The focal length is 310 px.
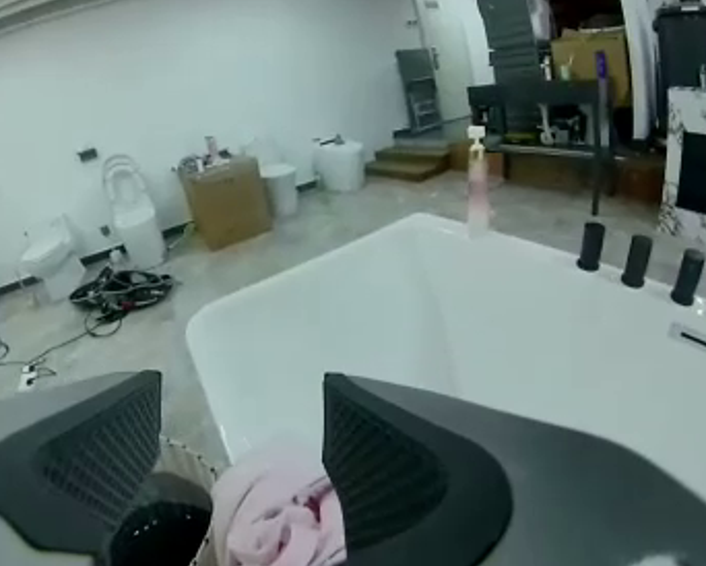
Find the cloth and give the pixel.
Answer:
[275, 550]

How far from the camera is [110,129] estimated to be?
1.93 m

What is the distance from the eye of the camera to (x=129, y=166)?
6.618 ft

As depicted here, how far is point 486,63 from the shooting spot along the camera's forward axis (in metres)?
4.68

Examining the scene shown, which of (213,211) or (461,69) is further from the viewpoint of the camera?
(461,69)

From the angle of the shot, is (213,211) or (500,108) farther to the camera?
(500,108)

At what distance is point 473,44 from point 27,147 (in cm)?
629.5

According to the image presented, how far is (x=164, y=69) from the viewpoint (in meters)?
2.01

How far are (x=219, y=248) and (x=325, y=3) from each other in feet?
9.88

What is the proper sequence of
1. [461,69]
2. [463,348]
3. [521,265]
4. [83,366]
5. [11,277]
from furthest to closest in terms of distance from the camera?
[461,69] > [11,277] > [83,366] > [463,348] > [521,265]

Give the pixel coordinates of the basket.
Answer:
[153, 546]

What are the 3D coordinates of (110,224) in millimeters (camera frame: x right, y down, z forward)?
(-2214, -488, 2253)

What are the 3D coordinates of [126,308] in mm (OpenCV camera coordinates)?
(-1323, 211, 1552)

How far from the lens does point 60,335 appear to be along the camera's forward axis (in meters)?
1.36

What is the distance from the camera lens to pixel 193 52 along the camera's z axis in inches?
83.00

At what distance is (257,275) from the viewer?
188.9 centimetres

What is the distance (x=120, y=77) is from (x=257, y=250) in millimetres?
2036

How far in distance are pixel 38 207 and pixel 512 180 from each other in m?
4.36

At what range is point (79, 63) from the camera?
151.9cm
